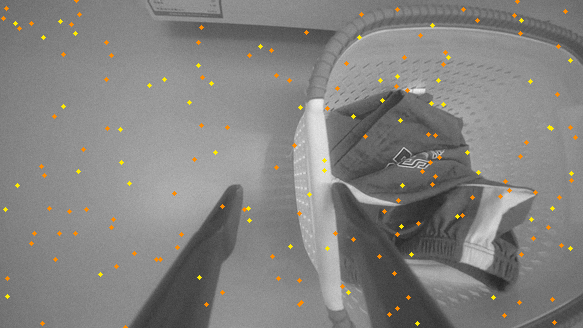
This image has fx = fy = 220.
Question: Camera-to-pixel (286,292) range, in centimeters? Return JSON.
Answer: {"result_cm": 26.4}

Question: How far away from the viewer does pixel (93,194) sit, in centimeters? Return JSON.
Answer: {"result_cm": 22.8}

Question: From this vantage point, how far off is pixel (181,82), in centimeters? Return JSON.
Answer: {"result_cm": 24.8}

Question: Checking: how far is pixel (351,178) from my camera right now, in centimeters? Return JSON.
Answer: {"result_cm": 23.3}

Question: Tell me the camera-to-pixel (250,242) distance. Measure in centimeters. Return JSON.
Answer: {"result_cm": 25.8}

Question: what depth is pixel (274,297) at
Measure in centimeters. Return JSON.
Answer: {"result_cm": 26.2}

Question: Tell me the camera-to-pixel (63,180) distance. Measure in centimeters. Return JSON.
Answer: {"result_cm": 22.3}

